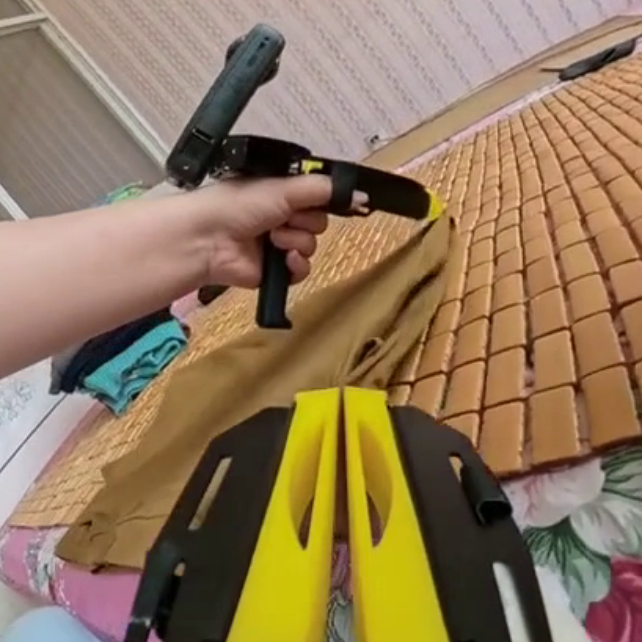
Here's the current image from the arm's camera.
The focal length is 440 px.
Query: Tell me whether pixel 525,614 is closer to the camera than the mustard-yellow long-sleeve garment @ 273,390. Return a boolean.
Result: True
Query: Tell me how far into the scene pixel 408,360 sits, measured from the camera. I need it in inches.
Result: 10.4 in
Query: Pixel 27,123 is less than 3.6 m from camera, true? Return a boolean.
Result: True
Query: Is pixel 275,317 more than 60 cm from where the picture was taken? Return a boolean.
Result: False
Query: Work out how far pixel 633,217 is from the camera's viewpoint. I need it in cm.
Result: 21.7 cm
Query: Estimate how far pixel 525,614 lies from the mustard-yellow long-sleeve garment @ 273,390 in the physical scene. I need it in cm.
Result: 30.5 cm
